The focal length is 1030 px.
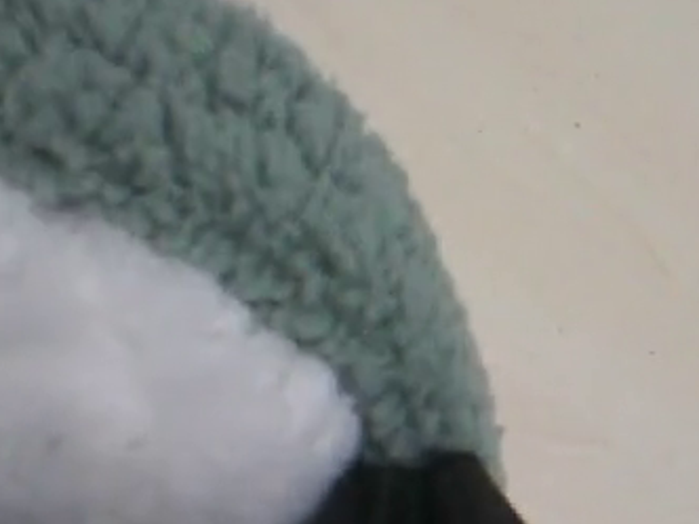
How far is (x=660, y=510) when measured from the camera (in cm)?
33.1

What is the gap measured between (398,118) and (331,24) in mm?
35

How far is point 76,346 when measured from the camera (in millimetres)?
105

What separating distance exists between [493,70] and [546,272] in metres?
0.067

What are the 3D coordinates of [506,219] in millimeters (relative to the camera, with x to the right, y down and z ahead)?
(50, -13, 327)

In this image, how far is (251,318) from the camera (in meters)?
0.110

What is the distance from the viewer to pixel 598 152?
34.4 cm

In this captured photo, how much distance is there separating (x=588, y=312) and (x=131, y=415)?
24.8 cm

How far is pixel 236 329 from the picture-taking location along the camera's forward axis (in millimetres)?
110

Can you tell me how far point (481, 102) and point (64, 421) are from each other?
246 millimetres

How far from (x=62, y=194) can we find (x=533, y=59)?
0.853ft

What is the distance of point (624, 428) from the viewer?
0.331 meters

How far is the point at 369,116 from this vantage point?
0.315 meters

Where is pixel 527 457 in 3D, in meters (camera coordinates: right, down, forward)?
(0.055, 0.060, 0.317)

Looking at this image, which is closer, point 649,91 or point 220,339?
point 220,339

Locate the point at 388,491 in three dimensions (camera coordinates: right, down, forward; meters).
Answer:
(0.004, 0.023, 0.105)

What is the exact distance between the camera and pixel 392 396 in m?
0.114

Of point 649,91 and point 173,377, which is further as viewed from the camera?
point 649,91

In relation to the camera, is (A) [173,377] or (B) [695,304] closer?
(A) [173,377]

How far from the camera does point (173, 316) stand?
10.8 centimetres

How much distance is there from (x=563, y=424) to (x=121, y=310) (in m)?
0.240
